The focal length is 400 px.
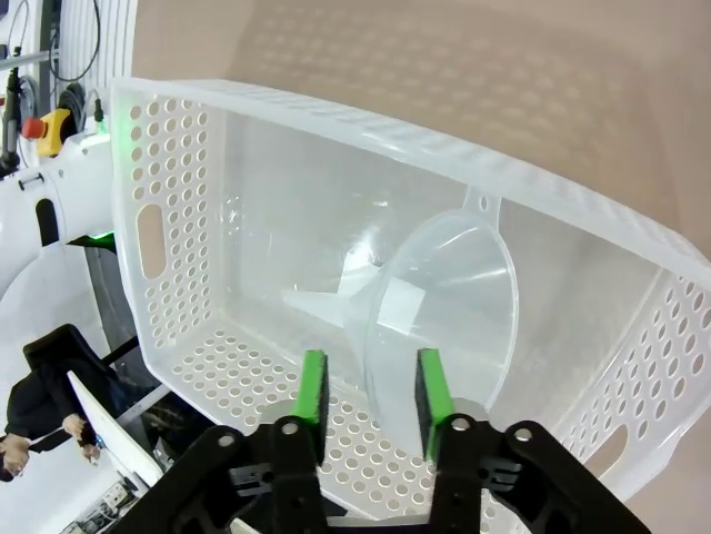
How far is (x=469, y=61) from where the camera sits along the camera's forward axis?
6.07 inches

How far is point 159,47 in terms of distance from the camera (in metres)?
0.232

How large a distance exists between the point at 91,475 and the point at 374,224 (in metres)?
4.267

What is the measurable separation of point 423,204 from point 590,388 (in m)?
0.137

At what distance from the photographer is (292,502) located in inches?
2.96

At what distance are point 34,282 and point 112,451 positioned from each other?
1.340 m

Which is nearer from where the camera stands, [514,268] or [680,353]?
[680,353]

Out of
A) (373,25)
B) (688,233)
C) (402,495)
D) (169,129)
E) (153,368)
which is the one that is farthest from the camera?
(153,368)

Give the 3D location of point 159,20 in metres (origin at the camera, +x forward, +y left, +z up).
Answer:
(0.222, 0.143, 0.181)

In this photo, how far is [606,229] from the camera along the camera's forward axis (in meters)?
0.093

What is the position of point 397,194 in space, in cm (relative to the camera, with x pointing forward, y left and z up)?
(20.0, -1.9, 4.0)

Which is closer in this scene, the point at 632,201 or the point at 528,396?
the point at 632,201

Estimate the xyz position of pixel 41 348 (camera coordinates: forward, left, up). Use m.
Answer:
(1.606, 1.660, -0.396)

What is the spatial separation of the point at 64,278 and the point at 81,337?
2.431ft

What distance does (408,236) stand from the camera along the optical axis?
20.6 cm

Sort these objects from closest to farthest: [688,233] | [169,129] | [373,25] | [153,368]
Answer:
[688,233]
[373,25]
[169,129]
[153,368]

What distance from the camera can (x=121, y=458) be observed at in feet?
4.610

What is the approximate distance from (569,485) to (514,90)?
149 mm

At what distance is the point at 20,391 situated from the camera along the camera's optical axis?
4.528 feet

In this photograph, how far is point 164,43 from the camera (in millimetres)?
228

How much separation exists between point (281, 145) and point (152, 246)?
10.2 centimetres

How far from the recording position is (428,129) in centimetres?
17.2
